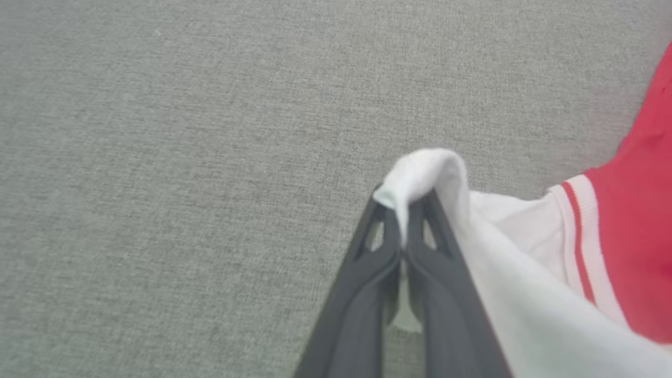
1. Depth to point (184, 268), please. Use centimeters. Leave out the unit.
17.2
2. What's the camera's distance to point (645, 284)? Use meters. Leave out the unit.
0.144
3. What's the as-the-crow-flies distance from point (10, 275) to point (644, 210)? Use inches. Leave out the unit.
9.8
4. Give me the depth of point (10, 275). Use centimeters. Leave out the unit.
17.9
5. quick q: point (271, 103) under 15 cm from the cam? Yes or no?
no
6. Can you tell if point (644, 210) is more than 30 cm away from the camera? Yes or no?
no
